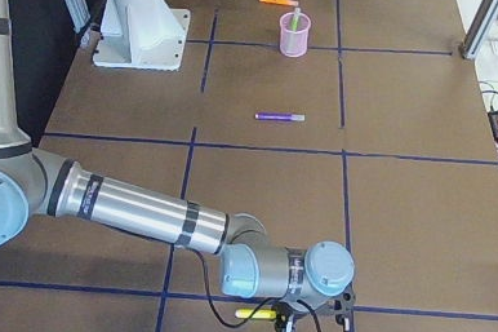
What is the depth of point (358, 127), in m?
1.29
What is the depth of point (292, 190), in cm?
117.8
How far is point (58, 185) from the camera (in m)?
0.73
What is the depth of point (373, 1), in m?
1.61
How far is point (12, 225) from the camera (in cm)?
58.9
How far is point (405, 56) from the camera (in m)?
1.45
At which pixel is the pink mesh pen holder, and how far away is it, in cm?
(293, 35), 140.8 cm
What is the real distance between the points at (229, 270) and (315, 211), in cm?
49.9
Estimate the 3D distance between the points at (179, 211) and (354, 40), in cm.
95.0
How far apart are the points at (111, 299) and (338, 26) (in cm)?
105.9
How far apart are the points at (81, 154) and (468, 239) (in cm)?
97.1
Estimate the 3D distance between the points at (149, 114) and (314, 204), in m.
0.52
